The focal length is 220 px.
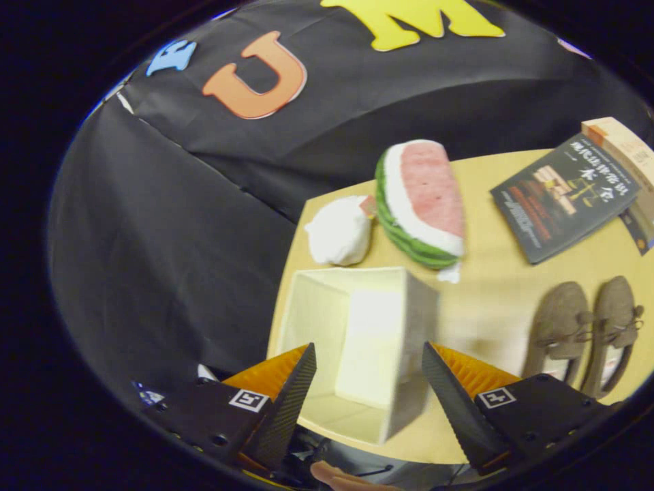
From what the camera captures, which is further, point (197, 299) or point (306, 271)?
point (197, 299)

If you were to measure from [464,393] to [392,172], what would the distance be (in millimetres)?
367

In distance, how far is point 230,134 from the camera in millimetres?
617

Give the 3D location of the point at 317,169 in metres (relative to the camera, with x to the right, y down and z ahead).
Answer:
(-0.043, -0.290, 0.699)

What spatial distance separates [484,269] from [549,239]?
0.431ft

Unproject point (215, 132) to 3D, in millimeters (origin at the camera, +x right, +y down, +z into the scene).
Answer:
(-435, -456, 614)

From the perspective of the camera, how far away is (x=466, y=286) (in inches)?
11.95

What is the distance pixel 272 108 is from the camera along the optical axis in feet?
1.671

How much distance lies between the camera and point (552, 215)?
0.628 ft

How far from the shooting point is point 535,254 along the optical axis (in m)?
0.211

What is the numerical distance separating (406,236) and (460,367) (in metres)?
0.249

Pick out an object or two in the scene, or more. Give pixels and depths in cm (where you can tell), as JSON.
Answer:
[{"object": "tan box", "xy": [640, 170]}, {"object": "plush watermelon slice", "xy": [423, 205], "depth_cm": 29.7}, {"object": "tan table", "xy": [497, 286], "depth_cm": 26.6}]

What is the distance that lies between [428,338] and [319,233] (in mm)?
315

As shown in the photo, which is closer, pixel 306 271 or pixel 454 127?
pixel 306 271

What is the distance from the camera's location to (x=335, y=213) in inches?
17.79

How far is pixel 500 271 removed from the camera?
0.899ft

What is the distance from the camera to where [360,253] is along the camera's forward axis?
441 mm

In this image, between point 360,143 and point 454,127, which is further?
point 360,143
